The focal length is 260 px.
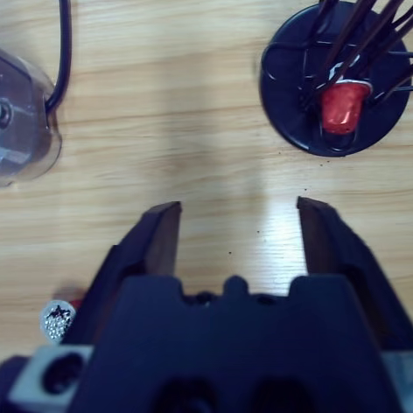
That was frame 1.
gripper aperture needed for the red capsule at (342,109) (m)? 0.026 m
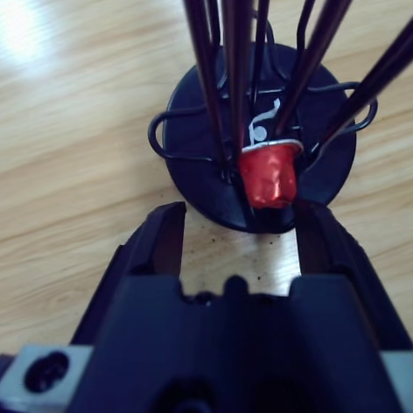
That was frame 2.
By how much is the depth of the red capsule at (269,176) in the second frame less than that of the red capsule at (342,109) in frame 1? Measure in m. 0.048 m
